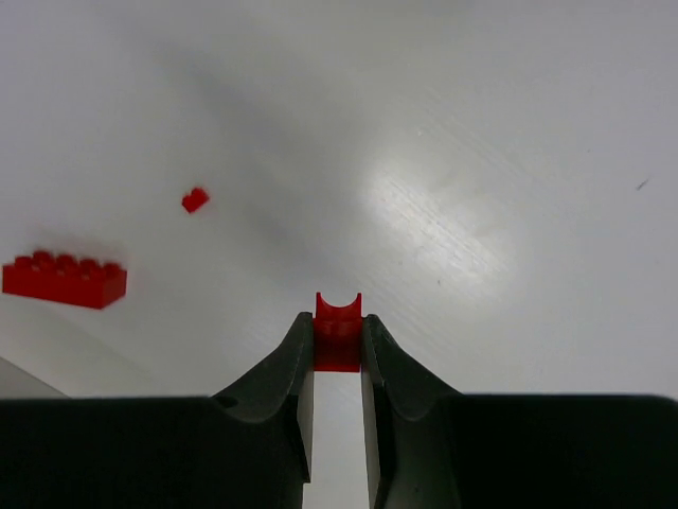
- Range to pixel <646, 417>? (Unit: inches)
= 1.3
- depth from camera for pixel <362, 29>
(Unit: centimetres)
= 25.9
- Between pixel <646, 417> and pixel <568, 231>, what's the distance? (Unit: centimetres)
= 29.0
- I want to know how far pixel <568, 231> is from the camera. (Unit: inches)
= 11.4
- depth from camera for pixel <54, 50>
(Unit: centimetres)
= 25.9
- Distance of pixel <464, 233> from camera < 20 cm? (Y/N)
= N
